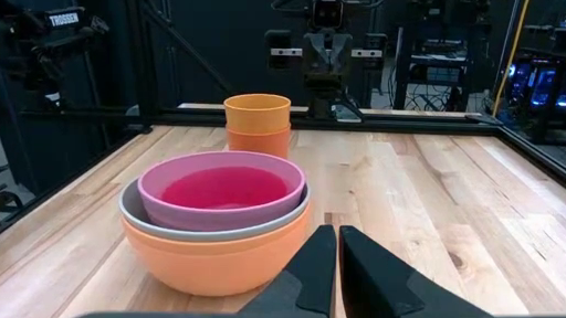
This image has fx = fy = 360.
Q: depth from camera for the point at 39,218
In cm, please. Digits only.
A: 44.0
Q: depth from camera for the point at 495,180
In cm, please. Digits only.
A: 53.0
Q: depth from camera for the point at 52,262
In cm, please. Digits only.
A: 36.3
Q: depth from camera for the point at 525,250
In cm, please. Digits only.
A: 37.1
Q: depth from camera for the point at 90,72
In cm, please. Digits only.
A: 164.4
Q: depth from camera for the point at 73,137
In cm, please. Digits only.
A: 187.6
